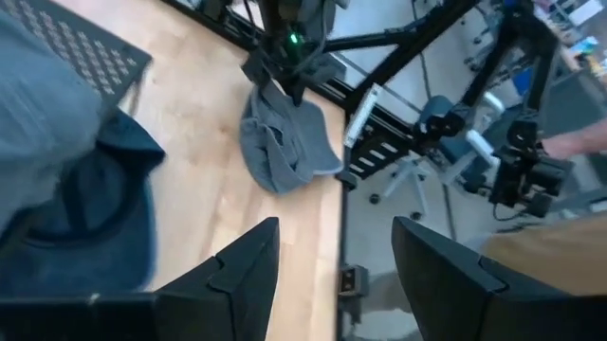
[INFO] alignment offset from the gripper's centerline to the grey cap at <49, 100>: 16.5 cm left, then 3.4 cm up
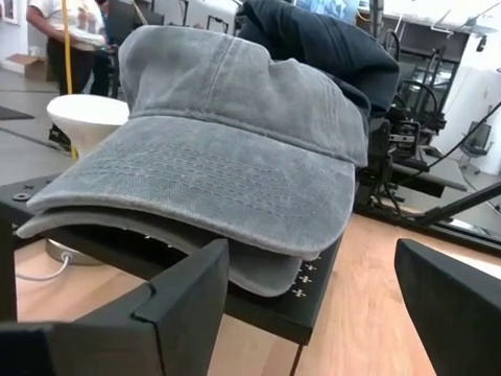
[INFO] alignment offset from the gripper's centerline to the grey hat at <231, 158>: 3.1 cm left, then 1.8 cm up
